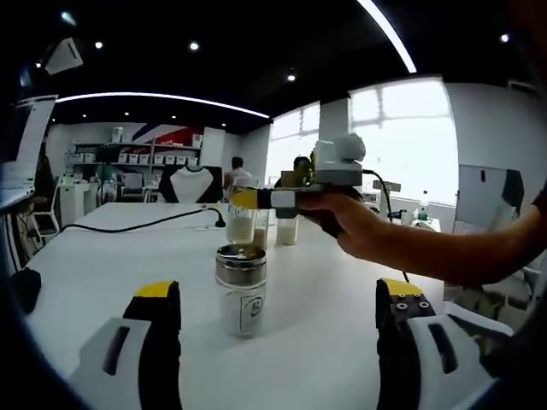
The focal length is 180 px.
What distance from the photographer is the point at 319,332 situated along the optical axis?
0.494ft

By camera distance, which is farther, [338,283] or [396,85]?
[396,85]

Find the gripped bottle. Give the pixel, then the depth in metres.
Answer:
[242, 227], 0.265 metres

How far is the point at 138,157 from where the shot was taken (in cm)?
345.4

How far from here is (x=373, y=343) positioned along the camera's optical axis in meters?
0.123

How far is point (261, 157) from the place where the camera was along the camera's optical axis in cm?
455.1

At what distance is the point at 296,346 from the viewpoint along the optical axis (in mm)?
130

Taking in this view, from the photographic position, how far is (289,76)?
2.284m

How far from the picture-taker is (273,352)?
121mm

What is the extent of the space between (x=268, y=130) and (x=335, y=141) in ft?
14.818

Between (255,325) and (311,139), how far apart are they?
3490mm

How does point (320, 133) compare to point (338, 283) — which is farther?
point (320, 133)

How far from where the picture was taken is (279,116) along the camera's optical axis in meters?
4.010

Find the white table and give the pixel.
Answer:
[102, 256]

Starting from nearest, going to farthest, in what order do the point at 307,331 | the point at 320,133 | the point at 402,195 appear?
the point at 307,331
the point at 402,195
the point at 320,133

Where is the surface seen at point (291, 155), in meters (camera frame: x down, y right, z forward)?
(-1.039, 0.262, 3.738)

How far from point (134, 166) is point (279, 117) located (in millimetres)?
3946

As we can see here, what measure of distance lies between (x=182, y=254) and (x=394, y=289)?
347 millimetres

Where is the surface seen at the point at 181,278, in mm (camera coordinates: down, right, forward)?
(110, -147, 224)
